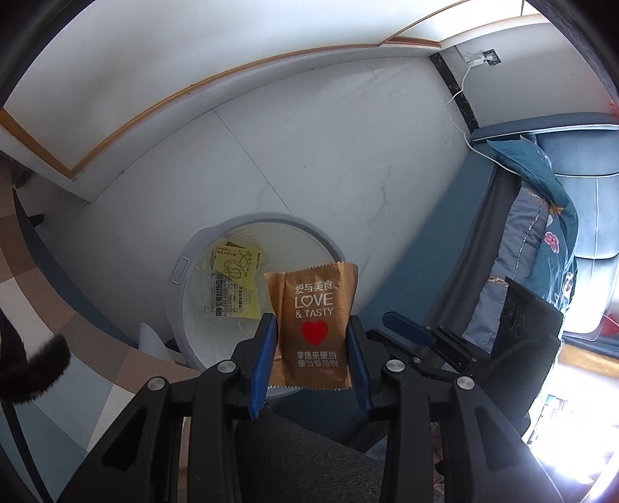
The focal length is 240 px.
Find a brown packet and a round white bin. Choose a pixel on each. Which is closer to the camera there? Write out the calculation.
Brown packet: at (312, 301), depth ≈ 10.9 cm
Round white bin: at (291, 243), depth ≈ 33.0 cm
Compare the depths: 10.9 < 33.0
Answer: brown packet
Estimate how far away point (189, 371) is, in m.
0.144
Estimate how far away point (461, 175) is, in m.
0.732
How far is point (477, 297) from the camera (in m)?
0.366
